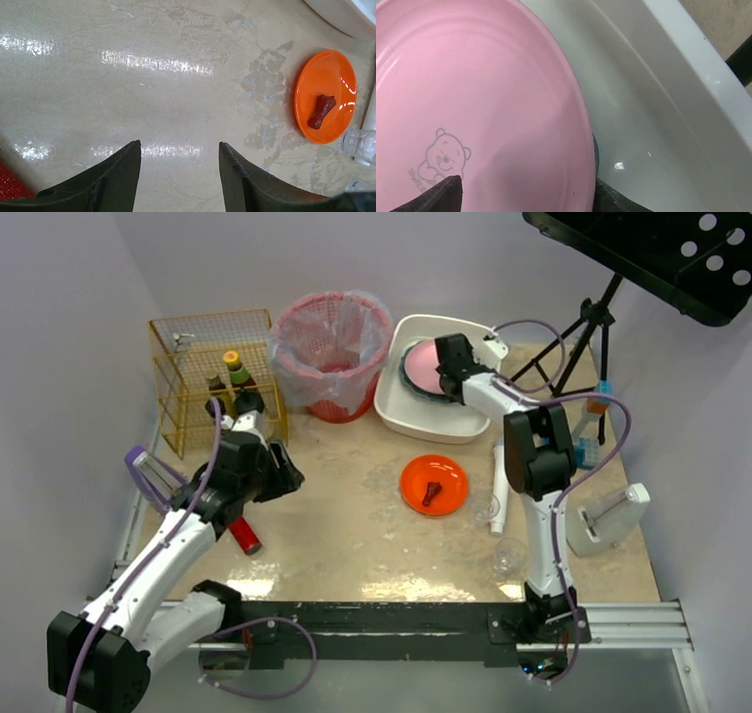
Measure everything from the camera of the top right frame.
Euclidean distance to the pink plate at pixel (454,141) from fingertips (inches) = 2
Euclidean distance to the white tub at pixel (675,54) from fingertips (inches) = 3
